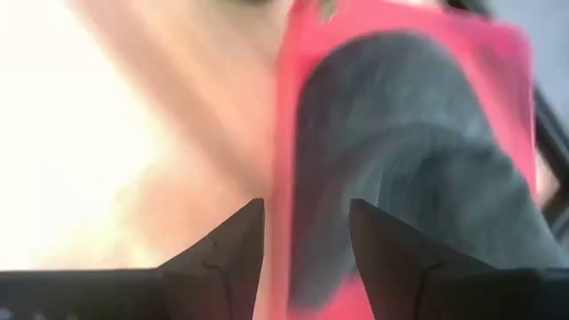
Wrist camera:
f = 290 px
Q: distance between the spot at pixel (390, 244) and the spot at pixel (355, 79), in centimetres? 16.2
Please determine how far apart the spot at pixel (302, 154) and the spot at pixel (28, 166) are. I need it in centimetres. 18.1
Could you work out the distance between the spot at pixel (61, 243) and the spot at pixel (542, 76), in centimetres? 46.9
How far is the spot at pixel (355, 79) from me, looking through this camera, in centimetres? 21.2
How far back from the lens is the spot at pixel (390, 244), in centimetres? 7.4
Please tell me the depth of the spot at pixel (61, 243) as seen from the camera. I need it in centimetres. 18.7
